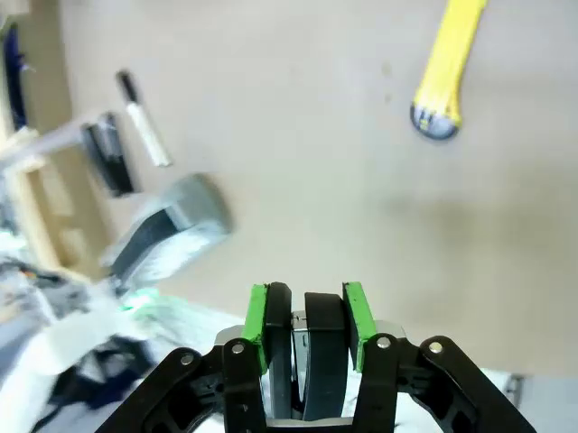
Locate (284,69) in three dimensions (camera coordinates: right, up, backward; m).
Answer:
(-0.003, 0.130, -0.259)

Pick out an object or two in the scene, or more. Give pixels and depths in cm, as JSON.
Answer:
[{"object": "stapler", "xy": [324, 347], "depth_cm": 12.3}]

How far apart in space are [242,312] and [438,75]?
363mm

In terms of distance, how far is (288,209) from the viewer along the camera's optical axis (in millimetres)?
317

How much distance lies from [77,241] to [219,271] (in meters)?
0.276

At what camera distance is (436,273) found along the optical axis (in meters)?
0.263

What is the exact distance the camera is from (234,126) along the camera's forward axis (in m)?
0.309

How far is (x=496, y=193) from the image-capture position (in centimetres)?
21.3

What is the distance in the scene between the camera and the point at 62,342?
0.623 m

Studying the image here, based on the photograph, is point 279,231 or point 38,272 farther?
point 38,272

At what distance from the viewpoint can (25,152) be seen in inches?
26.63

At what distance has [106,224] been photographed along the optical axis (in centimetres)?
51.8

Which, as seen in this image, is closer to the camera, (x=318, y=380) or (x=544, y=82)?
(x=318, y=380)

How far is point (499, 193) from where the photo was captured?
211 millimetres

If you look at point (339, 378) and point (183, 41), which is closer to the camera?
point (339, 378)

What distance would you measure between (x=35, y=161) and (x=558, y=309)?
0.722 metres

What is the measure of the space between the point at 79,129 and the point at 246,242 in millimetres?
374

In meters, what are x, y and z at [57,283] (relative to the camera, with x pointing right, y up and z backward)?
(-1.699, -0.448, -1.968)
